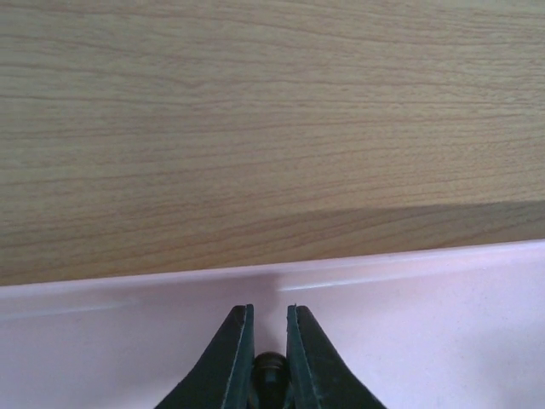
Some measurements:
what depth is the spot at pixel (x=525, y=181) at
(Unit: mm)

~138 mm.

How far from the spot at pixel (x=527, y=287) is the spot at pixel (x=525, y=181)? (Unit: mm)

~44 mm.

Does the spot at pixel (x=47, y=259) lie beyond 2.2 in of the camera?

Yes.

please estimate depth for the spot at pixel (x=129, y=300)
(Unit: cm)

~9.5 cm.

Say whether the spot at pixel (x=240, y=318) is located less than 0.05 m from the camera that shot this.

No.

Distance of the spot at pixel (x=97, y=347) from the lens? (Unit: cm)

~9.4 cm.

